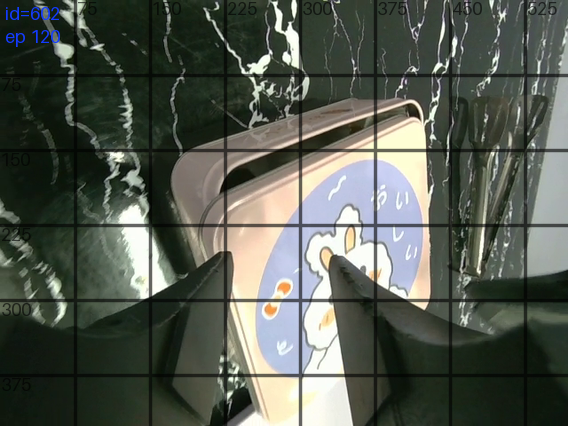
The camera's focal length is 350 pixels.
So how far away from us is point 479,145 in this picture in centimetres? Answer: 42.0
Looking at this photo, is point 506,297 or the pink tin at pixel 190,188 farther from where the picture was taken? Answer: point 506,297
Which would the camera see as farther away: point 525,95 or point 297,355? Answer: point 525,95
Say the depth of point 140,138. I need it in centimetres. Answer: 19.4
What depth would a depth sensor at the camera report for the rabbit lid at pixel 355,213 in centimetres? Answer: 22.4
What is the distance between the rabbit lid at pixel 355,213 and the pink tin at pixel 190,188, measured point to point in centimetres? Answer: 10.4
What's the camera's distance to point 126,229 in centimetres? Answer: 20.1
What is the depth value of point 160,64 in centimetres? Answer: 19.1
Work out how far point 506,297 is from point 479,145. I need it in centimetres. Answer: 21.4
